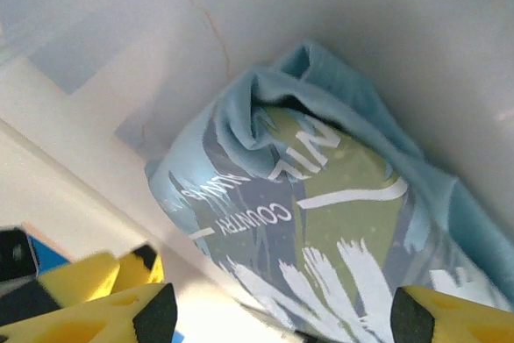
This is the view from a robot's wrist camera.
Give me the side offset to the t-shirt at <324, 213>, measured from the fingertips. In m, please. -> 0.017 m right
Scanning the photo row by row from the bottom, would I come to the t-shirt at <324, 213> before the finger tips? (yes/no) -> no
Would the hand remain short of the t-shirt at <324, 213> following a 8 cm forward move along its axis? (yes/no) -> no
